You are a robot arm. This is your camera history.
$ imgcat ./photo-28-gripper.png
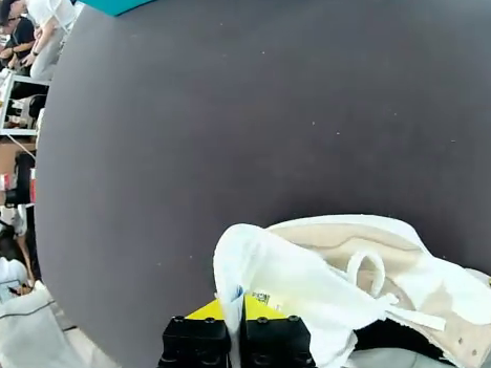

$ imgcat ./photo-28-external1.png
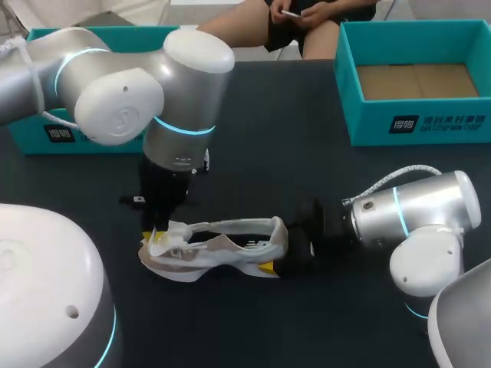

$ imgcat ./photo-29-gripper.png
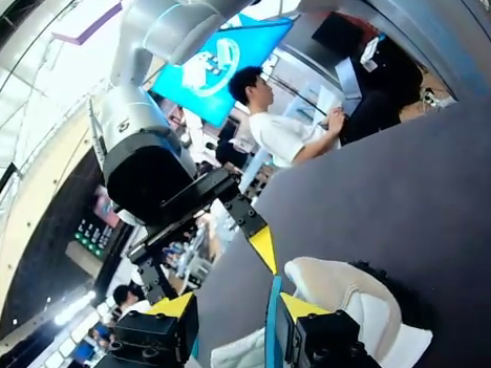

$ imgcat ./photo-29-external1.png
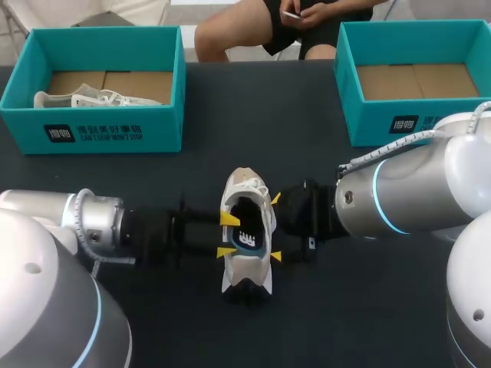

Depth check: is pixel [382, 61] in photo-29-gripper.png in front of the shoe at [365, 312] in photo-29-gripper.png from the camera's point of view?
no
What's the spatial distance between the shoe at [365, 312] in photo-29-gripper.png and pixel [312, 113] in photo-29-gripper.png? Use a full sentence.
The shoe at [365, 312] in photo-29-gripper.png and pixel [312, 113] in photo-29-gripper.png are 2.686 meters apart.
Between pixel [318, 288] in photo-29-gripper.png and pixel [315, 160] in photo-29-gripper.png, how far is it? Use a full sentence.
As the crow flies, pixel [315, 160] in photo-29-gripper.png to pixel [318, 288] in photo-29-gripper.png is 0.554 meters.
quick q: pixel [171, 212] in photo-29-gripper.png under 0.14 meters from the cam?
no
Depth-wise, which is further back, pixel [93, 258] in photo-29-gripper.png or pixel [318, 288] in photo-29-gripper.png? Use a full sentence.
Between pixel [93, 258] in photo-29-gripper.png and pixel [318, 288] in photo-29-gripper.png, the more distant from the lens is pixel [93, 258] in photo-29-gripper.png.
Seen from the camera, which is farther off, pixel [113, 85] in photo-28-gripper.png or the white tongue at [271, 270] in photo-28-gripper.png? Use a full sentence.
As for pixel [113, 85] in photo-28-gripper.png and the white tongue at [271, 270] in photo-28-gripper.png, the farther away is pixel [113, 85] in photo-28-gripper.png.
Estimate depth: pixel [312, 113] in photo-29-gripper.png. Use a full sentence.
Pixel [312, 113] in photo-29-gripper.png appears at a camera distance of 2.509 meters.
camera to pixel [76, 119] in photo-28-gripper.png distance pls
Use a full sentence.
Relative to the camera, pixel [76, 119] in photo-28-gripper.png sits at a depth of 0.274 meters.
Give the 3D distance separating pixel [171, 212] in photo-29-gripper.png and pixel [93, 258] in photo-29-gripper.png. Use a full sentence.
Measured point to point, pixel [171, 212] in photo-29-gripper.png and pixel [93, 258] in photo-29-gripper.png are 7.196 meters apart.
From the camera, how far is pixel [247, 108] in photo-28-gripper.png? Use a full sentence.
Seen from the camera, pixel [247, 108] in photo-28-gripper.png lies at a depth of 0.180 meters.
